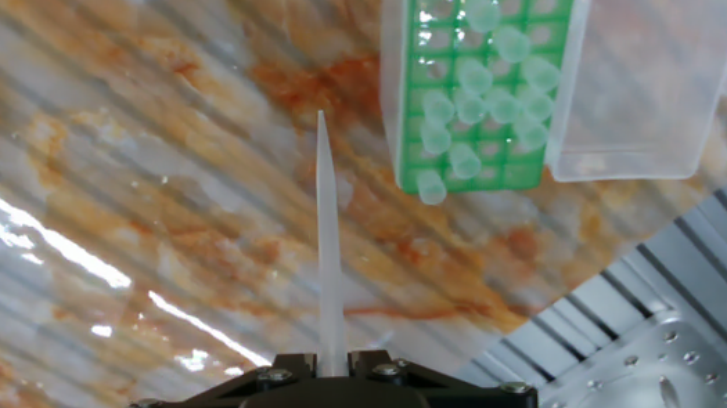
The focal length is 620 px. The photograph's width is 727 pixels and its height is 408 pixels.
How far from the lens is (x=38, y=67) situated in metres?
0.452

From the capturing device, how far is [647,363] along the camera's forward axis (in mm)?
666

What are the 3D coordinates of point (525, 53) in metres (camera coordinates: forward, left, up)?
(0.326, -0.083, 0.078)

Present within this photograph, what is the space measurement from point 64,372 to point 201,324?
15.3 cm

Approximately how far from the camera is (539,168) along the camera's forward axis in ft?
1.235

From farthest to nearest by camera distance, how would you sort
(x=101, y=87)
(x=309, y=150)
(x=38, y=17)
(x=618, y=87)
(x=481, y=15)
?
(x=309, y=150) > (x=101, y=87) > (x=38, y=17) > (x=618, y=87) > (x=481, y=15)

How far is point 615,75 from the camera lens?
1.271ft

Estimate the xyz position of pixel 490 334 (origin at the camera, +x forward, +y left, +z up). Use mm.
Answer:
(643, -129, -132)

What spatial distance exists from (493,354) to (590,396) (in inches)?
4.72

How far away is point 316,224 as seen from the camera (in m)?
0.551

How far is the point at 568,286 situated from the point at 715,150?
17.7 cm

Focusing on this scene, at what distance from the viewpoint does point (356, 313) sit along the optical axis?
61.2 centimetres

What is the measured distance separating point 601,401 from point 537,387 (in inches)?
2.54

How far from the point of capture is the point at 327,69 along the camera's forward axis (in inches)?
18.71

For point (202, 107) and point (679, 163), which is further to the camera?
point (202, 107)

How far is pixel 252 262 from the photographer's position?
1.860ft

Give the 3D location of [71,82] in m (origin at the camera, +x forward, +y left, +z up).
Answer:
(0.460, 0.219, 0.091)

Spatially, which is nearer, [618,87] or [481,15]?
[481,15]

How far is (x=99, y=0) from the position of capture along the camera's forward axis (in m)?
0.431

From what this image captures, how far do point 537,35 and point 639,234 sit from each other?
32.8cm

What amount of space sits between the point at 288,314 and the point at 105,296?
17.0cm

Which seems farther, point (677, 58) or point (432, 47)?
point (677, 58)

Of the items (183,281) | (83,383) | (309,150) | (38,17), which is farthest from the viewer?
(83,383)
